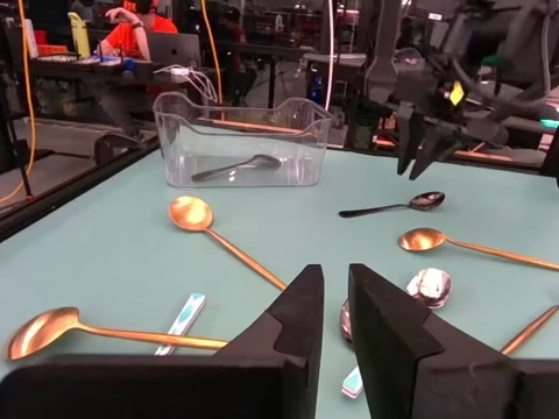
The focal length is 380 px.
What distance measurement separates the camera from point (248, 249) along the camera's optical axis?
1.410 feet

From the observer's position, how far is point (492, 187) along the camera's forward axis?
656 millimetres

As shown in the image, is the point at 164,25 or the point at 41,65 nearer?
the point at 41,65

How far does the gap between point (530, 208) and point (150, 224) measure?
0.58 m

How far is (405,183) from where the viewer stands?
64.5 cm

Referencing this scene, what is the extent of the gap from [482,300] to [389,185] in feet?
0.95

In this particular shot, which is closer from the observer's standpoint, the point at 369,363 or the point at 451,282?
the point at 369,363

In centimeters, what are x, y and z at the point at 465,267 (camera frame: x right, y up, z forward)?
(21.7, -6.7, 42.9)

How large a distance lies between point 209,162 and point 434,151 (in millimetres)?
312

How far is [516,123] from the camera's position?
0.91 meters

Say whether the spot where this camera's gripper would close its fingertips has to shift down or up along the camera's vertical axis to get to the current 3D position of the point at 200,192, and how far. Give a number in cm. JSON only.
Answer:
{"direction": "up", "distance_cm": 4.5}

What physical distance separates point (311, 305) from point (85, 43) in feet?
9.70

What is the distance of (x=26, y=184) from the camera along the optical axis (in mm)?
2373

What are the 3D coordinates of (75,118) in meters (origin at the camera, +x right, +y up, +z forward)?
(-1.961, 0.878, 3.705)

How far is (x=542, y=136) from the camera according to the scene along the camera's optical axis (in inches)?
34.94

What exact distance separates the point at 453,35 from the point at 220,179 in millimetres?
357

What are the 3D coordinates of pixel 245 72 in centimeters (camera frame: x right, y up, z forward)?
(-33.2, 133.3, 369.9)

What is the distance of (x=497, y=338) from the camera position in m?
0.33

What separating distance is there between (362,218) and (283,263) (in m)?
0.16

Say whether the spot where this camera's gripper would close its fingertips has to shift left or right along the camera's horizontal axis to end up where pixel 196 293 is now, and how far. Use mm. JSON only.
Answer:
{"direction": "left", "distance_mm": 92}

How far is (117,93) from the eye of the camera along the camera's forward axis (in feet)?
9.06

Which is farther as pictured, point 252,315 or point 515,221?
point 515,221

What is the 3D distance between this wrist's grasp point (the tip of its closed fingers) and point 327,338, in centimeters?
22.8

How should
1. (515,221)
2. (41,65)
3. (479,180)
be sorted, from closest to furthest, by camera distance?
(515,221), (479,180), (41,65)

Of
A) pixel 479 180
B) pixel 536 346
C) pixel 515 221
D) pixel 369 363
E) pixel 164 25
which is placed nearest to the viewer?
pixel 369 363

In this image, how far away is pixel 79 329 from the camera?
0.31 m

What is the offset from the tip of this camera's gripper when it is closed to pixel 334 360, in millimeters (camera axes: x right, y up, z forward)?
(29, -100, 189)
